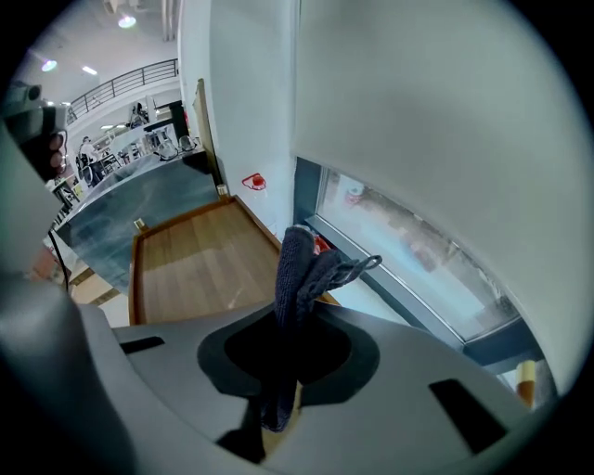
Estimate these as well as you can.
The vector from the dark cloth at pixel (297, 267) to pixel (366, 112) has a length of 11.8 inches.
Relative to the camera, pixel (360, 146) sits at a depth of 9.3 inches.
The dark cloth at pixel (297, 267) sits 3.4 inches from the camera.
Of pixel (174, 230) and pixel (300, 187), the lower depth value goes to pixel (174, 230).
